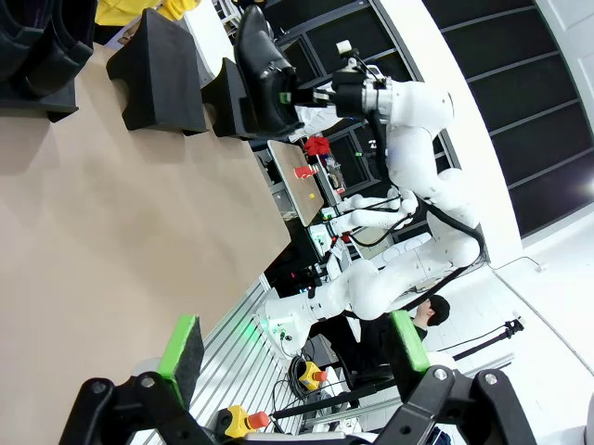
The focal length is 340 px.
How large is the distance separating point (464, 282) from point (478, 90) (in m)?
2.380

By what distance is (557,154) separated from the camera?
3362 millimetres

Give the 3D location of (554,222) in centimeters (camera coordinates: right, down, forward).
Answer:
(343.7, -7.5, 355.7)

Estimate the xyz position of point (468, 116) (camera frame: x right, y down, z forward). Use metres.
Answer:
(2.055, -1.333, 3.522)

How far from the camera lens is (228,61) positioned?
3.050 ft

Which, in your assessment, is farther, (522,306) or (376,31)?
(376,31)

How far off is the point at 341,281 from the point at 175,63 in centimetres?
76.3

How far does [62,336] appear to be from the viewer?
0.928 ft

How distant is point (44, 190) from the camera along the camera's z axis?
1.062 feet

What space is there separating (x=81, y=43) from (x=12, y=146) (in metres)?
0.162

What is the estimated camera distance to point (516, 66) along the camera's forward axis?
321.6 cm

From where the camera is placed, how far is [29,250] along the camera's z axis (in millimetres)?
280

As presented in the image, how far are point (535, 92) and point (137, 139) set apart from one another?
4529mm

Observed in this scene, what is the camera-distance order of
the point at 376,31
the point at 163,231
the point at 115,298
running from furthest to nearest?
the point at 376,31 > the point at 163,231 > the point at 115,298

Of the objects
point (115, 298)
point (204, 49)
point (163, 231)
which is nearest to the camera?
point (115, 298)

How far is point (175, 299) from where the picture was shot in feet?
1.642

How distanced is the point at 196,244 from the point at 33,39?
1.548 ft

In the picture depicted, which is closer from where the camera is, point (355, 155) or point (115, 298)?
point (115, 298)

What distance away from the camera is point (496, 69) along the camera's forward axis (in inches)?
129.68

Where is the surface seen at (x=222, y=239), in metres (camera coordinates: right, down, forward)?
(-0.165, 0.027, 0.737)

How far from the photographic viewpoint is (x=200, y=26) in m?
1.231

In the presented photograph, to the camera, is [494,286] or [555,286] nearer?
[555,286]

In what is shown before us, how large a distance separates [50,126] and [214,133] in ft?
1.978
